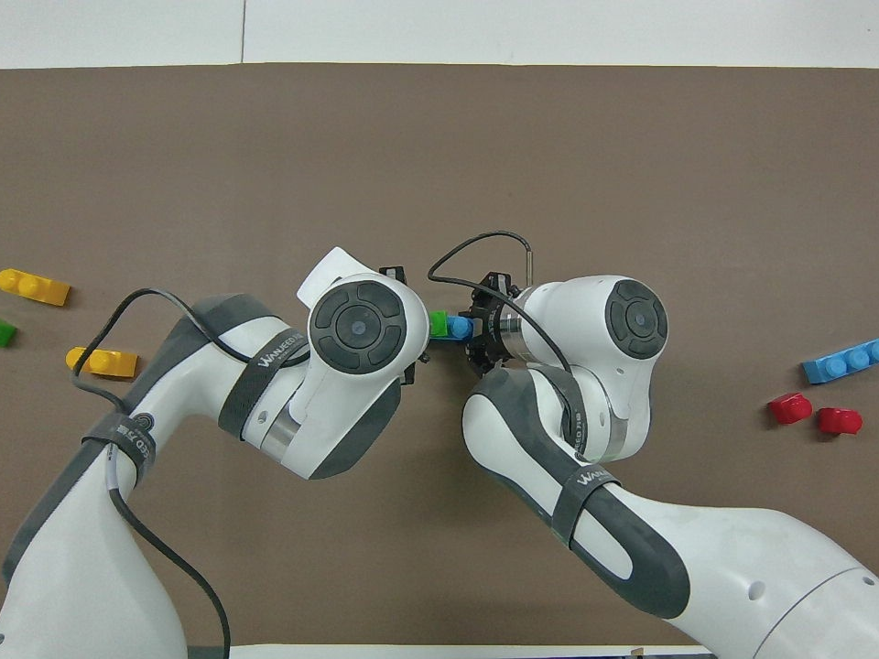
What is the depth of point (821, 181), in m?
0.882
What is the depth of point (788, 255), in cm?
87.4
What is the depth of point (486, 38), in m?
0.910
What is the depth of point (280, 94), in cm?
89.4
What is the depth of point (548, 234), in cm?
87.9
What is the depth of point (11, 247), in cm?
87.8
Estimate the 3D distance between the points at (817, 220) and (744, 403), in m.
0.278
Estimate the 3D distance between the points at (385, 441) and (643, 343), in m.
0.437
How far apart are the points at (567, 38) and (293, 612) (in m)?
0.877
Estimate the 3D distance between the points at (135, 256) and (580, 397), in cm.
68.6
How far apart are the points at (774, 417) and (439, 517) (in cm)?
46.7
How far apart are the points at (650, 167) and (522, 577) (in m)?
0.585
